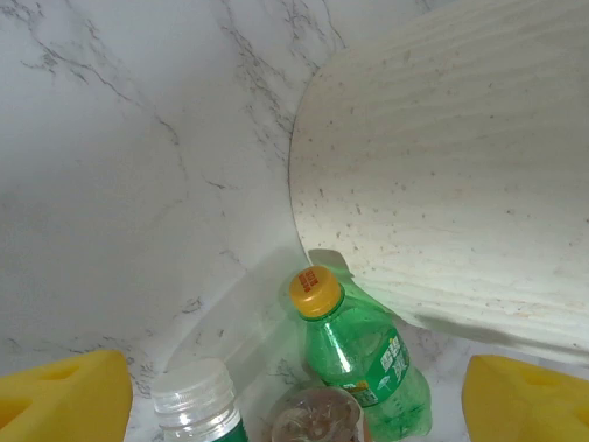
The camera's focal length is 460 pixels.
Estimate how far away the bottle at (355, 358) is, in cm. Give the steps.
Actual size ≈ 5.8 cm
Edges: (327, 384), (394, 325)
Apparent size = √((394 − 327)² + (384 − 325)²) = 89 px
Distance = focal length × actual size / apparent size = 460 × 5.8 / 89 = 30.0 cm
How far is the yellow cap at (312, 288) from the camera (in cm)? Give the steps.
Actual size ≈ 2.9 cm
Edges: (304, 271), (326, 314)
Apparent size = √((326 − 304)² + (314 − 271)²) = 48 px
Distance = focal length × actual size / apparent size = 460 × 2.9 / 48 = 27.8 cm
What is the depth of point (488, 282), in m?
0.227
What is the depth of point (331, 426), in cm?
27.0
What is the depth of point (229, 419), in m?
0.233
